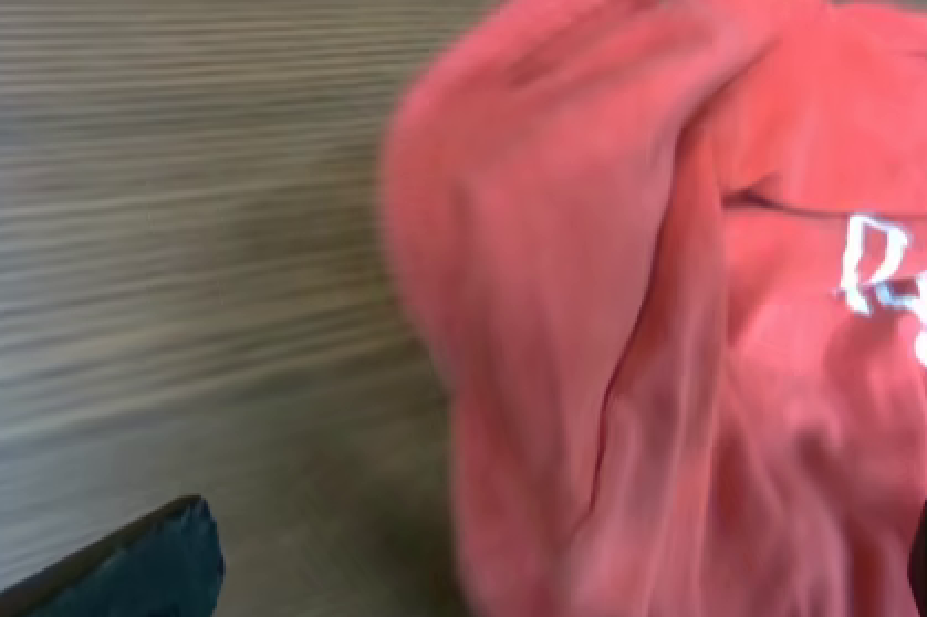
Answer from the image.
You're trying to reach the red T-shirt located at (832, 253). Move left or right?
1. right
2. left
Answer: 1. right
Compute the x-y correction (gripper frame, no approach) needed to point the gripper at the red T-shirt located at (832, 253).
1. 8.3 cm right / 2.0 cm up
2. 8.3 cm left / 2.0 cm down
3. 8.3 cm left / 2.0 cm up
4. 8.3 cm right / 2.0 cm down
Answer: 4. 8.3 cm right / 2.0 cm down
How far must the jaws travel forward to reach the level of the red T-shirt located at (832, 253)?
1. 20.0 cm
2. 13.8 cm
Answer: 2. 13.8 cm
